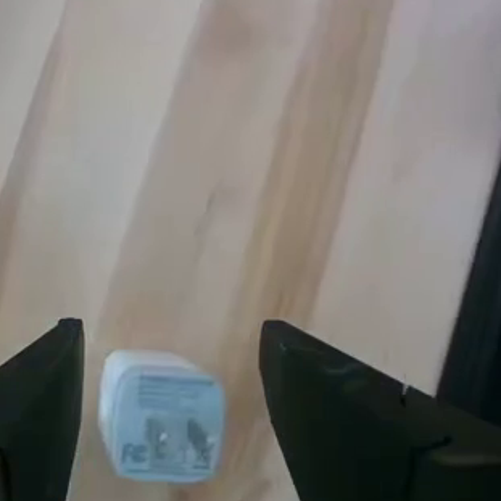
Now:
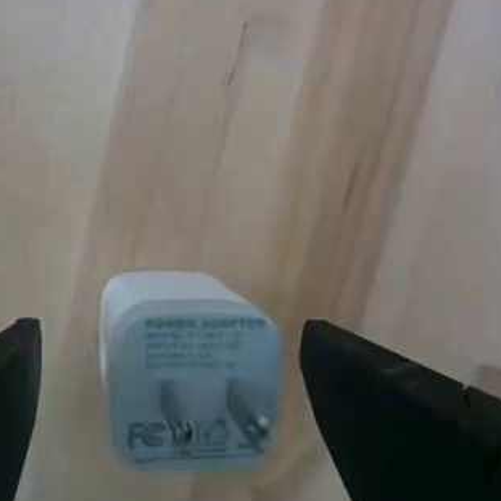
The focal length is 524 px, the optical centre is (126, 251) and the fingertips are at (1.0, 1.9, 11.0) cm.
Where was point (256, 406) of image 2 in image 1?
[207, 434]
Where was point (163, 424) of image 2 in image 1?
[146, 446]
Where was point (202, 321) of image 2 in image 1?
[175, 379]
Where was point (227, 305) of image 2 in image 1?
[192, 372]
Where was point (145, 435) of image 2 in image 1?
[134, 453]
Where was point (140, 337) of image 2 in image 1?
[135, 386]
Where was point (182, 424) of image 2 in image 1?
[158, 447]
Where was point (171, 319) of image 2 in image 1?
[156, 376]
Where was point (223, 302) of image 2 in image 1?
[189, 370]
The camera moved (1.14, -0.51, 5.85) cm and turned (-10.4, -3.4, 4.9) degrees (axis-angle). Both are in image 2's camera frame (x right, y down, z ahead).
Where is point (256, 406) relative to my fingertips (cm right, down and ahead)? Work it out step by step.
Match in image 1: (207, 434)
Lens distortion: small
With the camera's turn undone = (207, 434) rotated by (10.4, 3.4, -4.9) degrees = (246, 326)
Disparity in y = 326 - 406 = -80 px
Pixels from centre = 326 - 251 = 75 px
Depth = (focal length * move down - pixels from centre * move ahead) / disparity = (524 * (-0.51) - 75 * 5.85) / (-80) = (-267.24 - 438.75) / (-80) = -705.99 / (-80) = 8.8 cm
Right of the camera = (x - centre x) * depth / focal length = (256 - 126) * 8.8 / 524 = 2.2 cm
Down from the camera = (y - centre y) * depth / focal length = (406 - 251) * 8.8 / 524 = 2.6 cm
From the fingertips = (right, down, depth) - fingertips = (2.2, 2.6, 8.8) - (1.0, 1.9, 11.0) = (1.2, 0.7, -2.2) cm
If I closed now, would that point be between the fingertips? yes
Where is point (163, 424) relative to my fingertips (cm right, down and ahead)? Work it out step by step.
Match in image 1: (146, 446)
Lens distortion: small
With the camera's turn undone = (146, 446) rotated by (10.4, 3.4, -4.9) degrees = (188, 341)
Disparity in y = 341 - 424 = -83 px
Pixels from centre = 341 - 251 = 90 px
Depth = (focal length * move down - pixels from centre * move ahead) / disparity = (524 * (-0.51) - 90 * 5.85) / (-83) = (-267.24 - 526.5) / (-83) = -793.74 / (-83) = 9.6 cm
Right of the camera = (x - centre x) * depth / focal length = (163 - 126) * 9.6 / 524 = 0.7 cm
Down from the camera = (y - centre y) * depth / focal length = (424 - 251) * 9.6 / 524 = 3.2 cm
From the fingertips = (right, down, depth) - fingertips = (0.7, 3.2, 9.6) - (1.0, 1.9, 11.0) = (-0.3, 1.3, -1.4) cm
If I closed now, would that point be between the fingertips? yes
